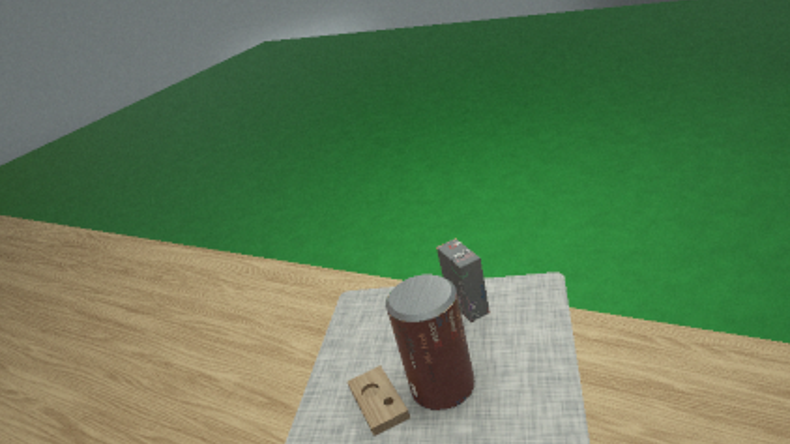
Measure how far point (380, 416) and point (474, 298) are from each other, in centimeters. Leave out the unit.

17.1

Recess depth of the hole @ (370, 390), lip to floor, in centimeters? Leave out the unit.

0.6

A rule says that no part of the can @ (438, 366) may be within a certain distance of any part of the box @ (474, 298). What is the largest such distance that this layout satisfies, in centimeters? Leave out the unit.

6.6

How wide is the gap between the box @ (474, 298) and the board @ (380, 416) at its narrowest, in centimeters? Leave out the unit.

11.6

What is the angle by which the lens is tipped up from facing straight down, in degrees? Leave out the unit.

61

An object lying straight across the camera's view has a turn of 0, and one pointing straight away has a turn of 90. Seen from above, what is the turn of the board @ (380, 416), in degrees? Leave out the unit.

67

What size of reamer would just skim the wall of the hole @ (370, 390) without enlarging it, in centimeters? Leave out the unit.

2.0

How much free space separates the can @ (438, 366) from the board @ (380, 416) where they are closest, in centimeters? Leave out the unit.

1.2

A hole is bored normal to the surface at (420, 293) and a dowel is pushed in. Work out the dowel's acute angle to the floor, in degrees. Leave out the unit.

90

